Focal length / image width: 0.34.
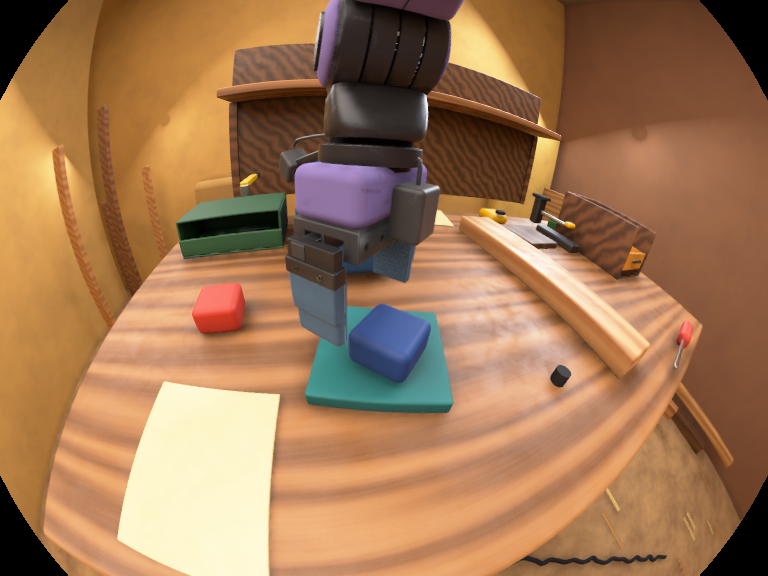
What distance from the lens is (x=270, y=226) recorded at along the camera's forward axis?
1.791 feet

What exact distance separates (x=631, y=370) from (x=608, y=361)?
0.205 ft

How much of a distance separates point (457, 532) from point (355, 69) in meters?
0.302

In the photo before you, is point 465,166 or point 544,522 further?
point 465,166

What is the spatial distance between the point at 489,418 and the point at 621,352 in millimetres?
222

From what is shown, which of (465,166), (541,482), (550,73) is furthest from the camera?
(550,73)

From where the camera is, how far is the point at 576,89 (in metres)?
1.371

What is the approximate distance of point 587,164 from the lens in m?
1.563

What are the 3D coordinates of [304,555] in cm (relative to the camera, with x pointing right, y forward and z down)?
(-5.3, 9.9, 18.0)

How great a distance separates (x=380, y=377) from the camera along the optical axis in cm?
22.3

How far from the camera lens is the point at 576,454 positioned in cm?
16.2

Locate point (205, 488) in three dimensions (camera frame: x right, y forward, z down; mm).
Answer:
(-137, 120, 154)

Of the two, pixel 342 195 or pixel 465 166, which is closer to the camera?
pixel 342 195

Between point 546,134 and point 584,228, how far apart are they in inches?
18.71

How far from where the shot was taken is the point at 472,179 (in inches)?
38.33

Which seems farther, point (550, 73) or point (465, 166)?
point (550, 73)

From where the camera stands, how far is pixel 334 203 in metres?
0.132

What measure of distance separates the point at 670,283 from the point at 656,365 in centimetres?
173.4

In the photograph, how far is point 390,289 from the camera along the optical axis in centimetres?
37.6

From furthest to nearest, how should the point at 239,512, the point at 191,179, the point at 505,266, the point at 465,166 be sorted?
the point at 191,179, the point at 465,166, the point at 505,266, the point at 239,512

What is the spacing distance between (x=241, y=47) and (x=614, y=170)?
2836mm

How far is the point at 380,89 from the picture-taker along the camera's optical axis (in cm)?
11.8

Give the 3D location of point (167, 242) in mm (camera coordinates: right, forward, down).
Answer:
(-1679, 1480, -353)
